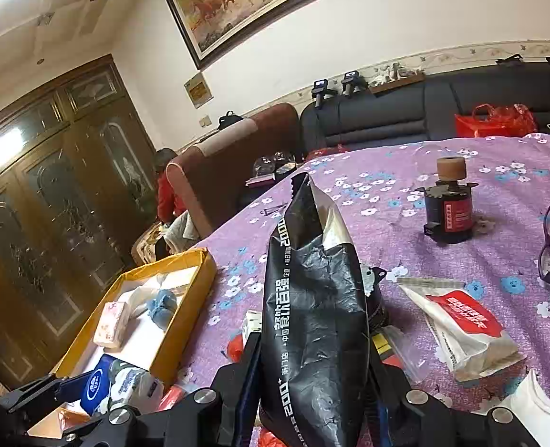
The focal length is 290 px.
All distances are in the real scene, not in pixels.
The point at (218, 155) and the point at (155, 420) are 1.62 metres apart.
As far as I can tell, the point at (275, 182) is 1.68 metres from the camera.
From the lens, the point at (218, 155) is about 1.60 metres away.
The camera depth at the point at (79, 286) is 2.65 metres.
Of the pair the point at (405, 150) and the point at (227, 191), the one farther out is the point at (227, 191).
The z-distance from the camera to the point at (155, 420) is 0.07 metres.
The point at (227, 191) and the point at (275, 182) sit about 0.28 metres from each other.
